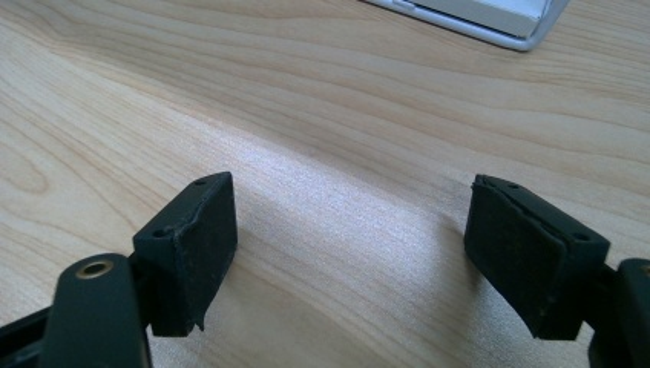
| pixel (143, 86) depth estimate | 0.13 m |
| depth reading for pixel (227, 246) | 0.09 m |
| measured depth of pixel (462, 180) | 0.11 m |
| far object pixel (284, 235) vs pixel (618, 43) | pixel (618, 43) |
